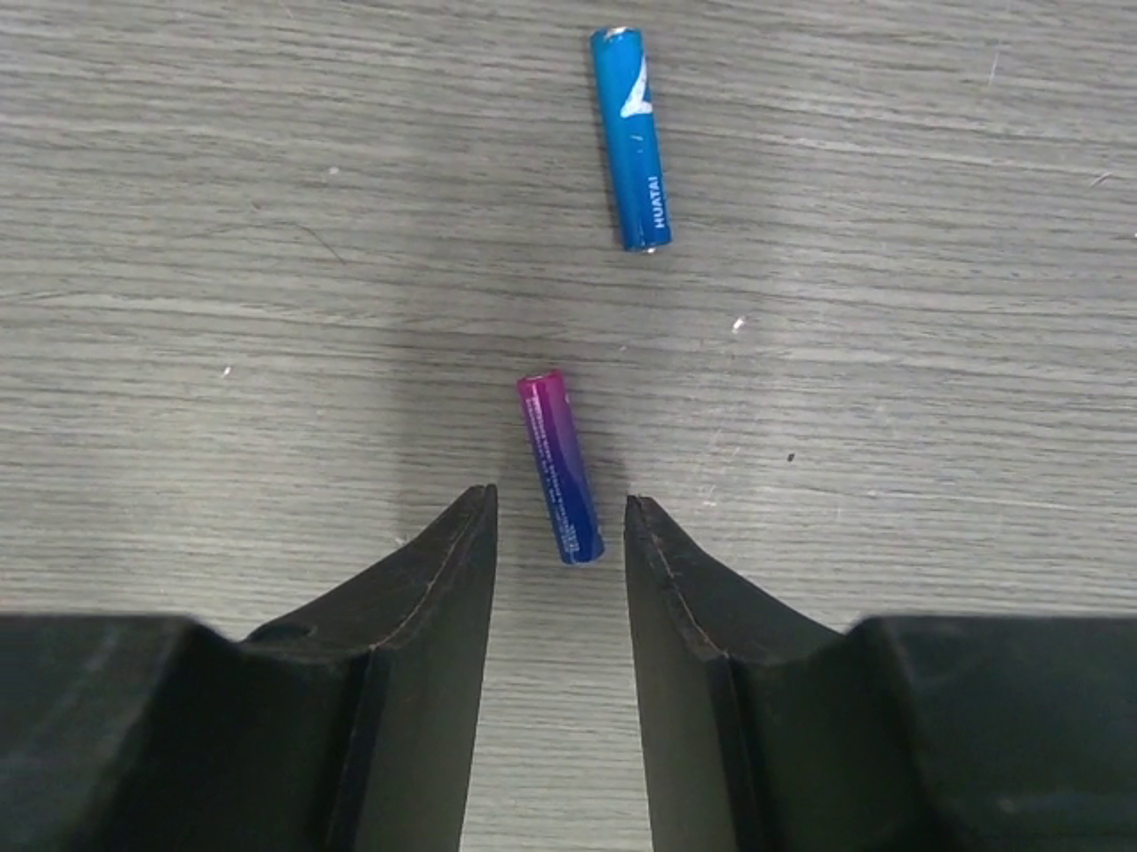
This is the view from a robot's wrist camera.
Input: What's the real length of the purple-blue battery at pixel (555, 442), longest dimension? Measure in cm.
Output: Best guess, 4.2 cm.
